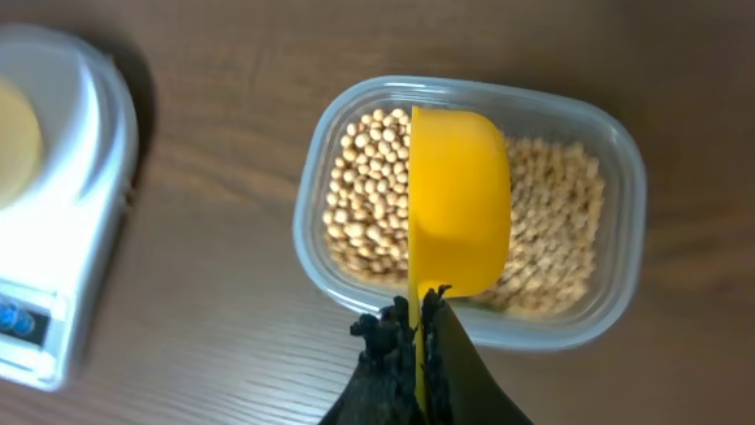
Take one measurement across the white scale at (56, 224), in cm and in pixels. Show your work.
True size: about 22.9 cm
Edge pixels: (66, 35), (66, 380)
Apparent size = 380 - 35 = 345 px
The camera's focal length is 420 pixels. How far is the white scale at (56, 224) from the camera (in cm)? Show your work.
Depth = focal length * true size / apparent size = 420 * 22.9 / 345 = 27.9 cm
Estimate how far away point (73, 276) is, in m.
0.264
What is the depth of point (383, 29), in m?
0.298
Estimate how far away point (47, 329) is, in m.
0.263
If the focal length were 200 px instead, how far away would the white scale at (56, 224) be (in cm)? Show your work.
Depth = focal length * true size / apparent size = 200 * 22.9 / 345 = 13.3 cm
